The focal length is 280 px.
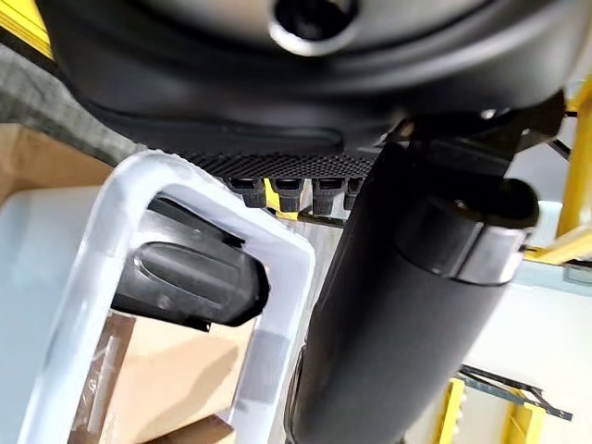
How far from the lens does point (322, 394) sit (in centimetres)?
9.6

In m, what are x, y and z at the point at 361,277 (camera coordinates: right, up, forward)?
(0.016, -0.013, 0.084)

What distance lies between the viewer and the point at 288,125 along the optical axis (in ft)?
0.197

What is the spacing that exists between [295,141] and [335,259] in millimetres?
44

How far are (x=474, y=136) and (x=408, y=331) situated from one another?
0.055m

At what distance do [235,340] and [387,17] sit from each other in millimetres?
537

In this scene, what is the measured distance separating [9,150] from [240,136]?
54.8cm

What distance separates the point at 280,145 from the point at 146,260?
12.75 inches

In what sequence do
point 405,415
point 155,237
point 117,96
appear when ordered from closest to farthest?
point 117,96 < point 405,415 < point 155,237

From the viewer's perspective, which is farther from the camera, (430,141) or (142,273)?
(142,273)

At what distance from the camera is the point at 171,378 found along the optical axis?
0.405m

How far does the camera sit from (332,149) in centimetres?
6.9

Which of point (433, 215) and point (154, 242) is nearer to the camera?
point (433, 215)

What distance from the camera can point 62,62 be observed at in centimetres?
5.1

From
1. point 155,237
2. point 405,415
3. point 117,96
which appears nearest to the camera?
point 117,96

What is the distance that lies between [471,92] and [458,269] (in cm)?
4.0

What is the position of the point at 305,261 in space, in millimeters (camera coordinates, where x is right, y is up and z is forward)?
(-8, -59, 592)

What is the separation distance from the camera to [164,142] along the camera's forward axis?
64mm

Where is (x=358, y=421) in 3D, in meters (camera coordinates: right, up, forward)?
(0.016, -0.063, 0.095)

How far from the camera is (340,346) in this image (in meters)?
0.092

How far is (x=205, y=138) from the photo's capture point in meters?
0.062

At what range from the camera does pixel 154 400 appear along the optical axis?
0.387 meters
